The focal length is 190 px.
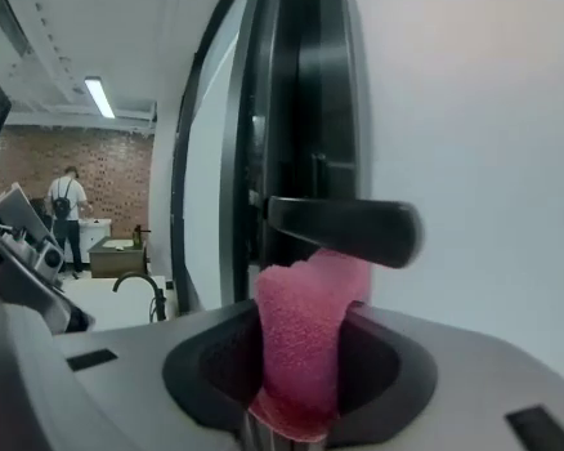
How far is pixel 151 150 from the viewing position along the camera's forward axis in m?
3.030

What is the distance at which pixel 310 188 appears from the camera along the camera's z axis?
0.177 meters

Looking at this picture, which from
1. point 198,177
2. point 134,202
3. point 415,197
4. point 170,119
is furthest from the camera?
point 134,202

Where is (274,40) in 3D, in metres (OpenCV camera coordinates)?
(-0.014, -0.213, 0.170)

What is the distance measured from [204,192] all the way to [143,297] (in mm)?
1014

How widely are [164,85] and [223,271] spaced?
278.8 centimetres

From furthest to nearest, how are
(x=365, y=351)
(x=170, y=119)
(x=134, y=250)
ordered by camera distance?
(x=170, y=119) > (x=134, y=250) > (x=365, y=351)

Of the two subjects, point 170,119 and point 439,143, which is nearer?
point 439,143

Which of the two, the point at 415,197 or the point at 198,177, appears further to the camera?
the point at 198,177

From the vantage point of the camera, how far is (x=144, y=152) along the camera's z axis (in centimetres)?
298.2

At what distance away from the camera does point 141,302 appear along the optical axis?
1.272m

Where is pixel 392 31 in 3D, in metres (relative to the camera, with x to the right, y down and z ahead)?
(0.090, -0.163, 0.102)

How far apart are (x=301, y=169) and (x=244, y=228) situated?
9.2 cm

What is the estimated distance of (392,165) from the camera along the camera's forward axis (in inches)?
4.86

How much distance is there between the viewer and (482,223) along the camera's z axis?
0.259 ft

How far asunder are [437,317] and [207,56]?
2.090 meters

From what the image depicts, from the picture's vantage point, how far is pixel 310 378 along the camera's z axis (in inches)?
3.57

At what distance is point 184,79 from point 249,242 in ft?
8.408

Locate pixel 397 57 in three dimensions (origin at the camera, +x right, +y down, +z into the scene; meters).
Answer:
(0.089, -0.132, 0.105)

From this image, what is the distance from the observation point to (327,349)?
9.2cm

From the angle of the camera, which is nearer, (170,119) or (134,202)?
(170,119)

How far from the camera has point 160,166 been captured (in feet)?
7.277

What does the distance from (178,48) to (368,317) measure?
235.4 centimetres
